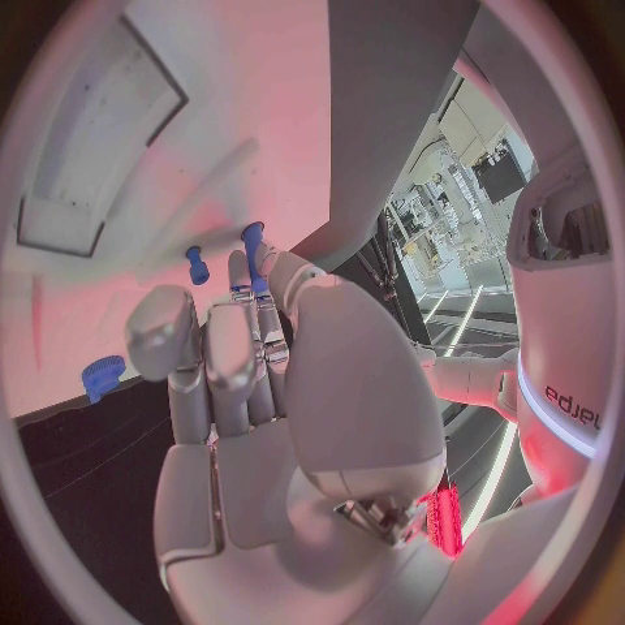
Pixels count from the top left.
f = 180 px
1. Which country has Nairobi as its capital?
Nairobi is the capital of Kenya.
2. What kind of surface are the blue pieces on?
A smooth white surface
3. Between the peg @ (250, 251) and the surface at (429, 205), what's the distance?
3.79 metres
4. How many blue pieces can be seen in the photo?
There are three blue pieces.
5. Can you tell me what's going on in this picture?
A pale grey robot hand is reaching towards some blue pieces, with part of the robot's body and a bright, busy indoor space on the right.
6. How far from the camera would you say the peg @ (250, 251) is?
0.13 metres
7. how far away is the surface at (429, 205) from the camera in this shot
2.62 metres
